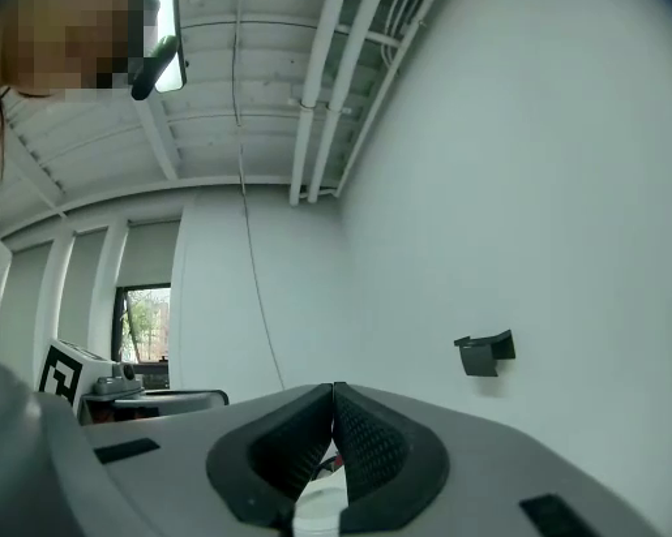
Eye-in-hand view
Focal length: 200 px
(1) what's the real distance the spot at (373, 266) to the spot at (426, 136)
[cm] Leave out the unit.
Solution: 84
(2) distance camera the spot at (426, 136)
[cm] Leave out the unit.
Solution: 83
(3) Tell me how far into the scene the spot at (419, 287) sits, measured from the camera. [cm] Leave out the unit.
Solution: 93
(4) Measure the straight-line distance from the spot at (159, 227) to the spot at (168, 269). [cm] Leave out the unit.
Solution: 52
(5) What is the distance between the spot at (470, 198) and the spot at (206, 287), measured point to point in cm? Leave out the unit.
Solution: 173
